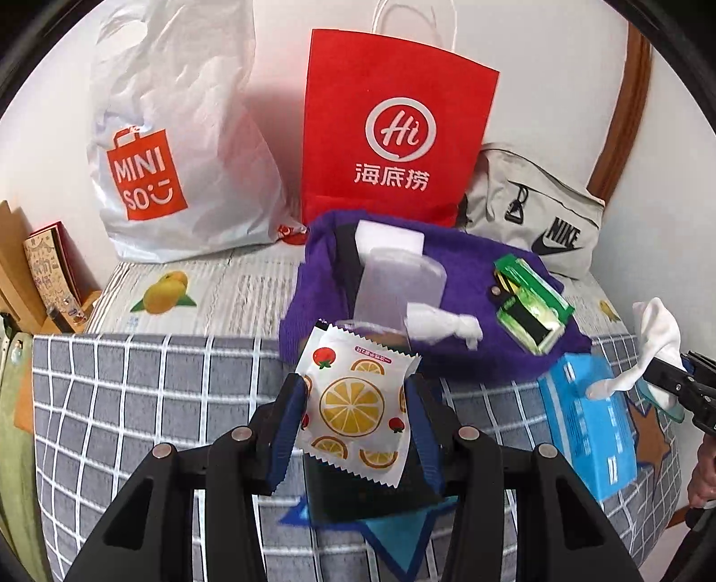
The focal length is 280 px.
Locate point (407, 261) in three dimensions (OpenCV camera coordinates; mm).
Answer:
(53, -32, 293)

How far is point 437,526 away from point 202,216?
350mm

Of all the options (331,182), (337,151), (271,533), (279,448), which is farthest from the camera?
(331,182)

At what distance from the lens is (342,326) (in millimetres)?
236

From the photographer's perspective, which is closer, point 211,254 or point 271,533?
point 271,533

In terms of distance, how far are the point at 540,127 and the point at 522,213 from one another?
0.25 meters

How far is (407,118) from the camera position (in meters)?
0.28

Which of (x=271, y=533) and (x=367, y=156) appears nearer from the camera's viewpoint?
(x=271, y=533)

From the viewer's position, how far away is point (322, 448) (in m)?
0.10

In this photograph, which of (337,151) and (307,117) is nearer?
(307,117)

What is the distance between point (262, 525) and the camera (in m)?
0.13

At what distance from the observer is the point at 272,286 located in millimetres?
293

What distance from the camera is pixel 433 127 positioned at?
0.930ft

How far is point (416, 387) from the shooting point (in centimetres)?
10.5

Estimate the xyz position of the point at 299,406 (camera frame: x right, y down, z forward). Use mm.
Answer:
(-23, 46, 102)

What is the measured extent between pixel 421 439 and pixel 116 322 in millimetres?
319

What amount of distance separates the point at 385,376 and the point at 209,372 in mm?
155

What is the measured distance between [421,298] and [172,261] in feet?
0.99

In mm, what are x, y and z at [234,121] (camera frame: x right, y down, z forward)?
(-114, -162, 205)

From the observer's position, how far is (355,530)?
141mm

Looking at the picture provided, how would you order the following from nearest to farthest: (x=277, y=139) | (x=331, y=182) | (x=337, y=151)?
1. (x=337, y=151)
2. (x=331, y=182)
3. (x=277, y=139)

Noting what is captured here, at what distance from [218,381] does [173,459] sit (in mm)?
150

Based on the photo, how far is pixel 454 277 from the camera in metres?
0.34
